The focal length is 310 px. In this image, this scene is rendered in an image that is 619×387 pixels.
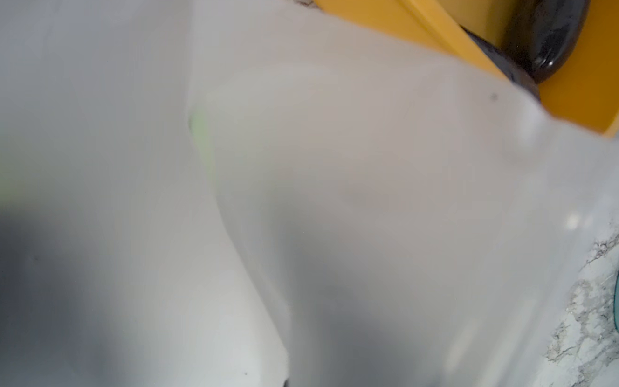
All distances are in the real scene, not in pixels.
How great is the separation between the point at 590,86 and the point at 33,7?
32.2 centimetres

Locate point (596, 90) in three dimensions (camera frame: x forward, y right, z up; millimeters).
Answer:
(224, 194, 65)

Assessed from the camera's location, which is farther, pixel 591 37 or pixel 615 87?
pixel 591 37

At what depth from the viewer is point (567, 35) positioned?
0.222 metres

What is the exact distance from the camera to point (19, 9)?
0.125m

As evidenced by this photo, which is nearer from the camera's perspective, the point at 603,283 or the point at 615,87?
the point at 615,87

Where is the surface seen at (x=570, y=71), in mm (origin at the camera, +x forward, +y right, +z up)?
(242, 190, 83)

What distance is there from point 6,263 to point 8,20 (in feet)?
0.296

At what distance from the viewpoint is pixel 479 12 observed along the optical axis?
0.243 metres

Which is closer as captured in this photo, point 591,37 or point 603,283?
point 591,37

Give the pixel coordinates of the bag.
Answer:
[354, 216]

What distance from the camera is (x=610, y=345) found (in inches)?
16.19

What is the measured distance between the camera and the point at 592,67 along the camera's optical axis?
23.2cm

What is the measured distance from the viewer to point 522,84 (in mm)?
219

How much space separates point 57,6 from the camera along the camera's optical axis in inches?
5.11

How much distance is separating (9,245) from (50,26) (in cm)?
8.4

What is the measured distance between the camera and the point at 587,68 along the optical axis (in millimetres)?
234

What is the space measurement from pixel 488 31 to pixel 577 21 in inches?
2.04
